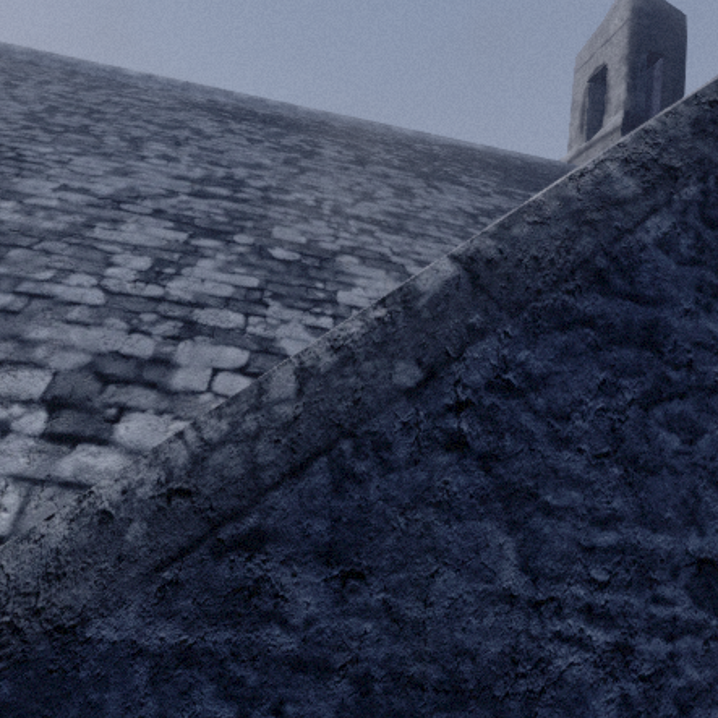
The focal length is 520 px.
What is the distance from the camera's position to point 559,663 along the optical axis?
6.15 ft

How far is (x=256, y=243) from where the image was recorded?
450 centimetres

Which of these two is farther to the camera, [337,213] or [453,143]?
[453,143]

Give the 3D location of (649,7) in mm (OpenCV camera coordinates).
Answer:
(5297, -6464, 9443)

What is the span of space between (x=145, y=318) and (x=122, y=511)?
205 cm

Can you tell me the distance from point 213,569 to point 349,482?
49cm

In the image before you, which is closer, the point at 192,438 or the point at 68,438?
the point at 192,438

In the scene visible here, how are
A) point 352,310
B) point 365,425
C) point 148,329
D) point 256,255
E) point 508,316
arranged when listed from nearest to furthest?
point 365,425, point 508,316, point 148,329, point 352,310, point 256,255

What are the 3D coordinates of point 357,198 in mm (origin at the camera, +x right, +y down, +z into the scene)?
(-27, -1866, 5888)

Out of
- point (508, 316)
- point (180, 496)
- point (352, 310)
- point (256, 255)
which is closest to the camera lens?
point (180, 496)

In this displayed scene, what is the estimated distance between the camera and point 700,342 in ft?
6.91

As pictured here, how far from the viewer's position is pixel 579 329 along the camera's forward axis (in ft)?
6.47

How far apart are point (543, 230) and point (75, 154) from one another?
5007mm

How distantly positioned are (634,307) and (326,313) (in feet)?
7.51

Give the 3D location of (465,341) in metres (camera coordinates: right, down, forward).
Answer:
(0.37, -0.07, 1.85)

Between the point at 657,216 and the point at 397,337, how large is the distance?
118cm

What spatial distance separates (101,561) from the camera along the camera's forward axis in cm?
152

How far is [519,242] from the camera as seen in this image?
199cm

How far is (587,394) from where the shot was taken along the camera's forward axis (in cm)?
196

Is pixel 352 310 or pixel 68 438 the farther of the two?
pixel 352 310

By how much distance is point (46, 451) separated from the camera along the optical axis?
95.9 inches

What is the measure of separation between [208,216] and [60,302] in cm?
180

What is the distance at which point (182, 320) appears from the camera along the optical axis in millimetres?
3438
